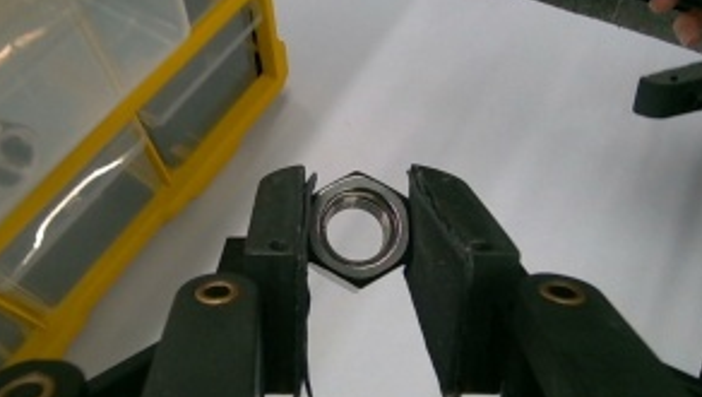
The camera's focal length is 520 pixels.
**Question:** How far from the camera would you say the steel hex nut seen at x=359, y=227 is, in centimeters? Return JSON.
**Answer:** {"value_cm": 37.2}

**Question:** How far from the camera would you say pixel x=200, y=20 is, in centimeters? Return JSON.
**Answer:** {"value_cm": 30.7}

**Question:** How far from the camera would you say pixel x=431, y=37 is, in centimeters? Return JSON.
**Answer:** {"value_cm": 46.4}

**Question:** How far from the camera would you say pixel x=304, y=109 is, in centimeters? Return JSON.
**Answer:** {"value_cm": 42.4}

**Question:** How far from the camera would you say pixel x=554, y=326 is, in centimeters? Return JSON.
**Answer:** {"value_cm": 6.7}

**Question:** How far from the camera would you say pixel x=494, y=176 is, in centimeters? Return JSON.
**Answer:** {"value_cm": 39.5}

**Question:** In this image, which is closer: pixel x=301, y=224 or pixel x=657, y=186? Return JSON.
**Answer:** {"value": "pixel x=301, y=224"}

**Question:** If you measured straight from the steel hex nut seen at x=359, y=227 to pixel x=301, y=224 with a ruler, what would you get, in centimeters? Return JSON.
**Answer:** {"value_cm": 28.7}

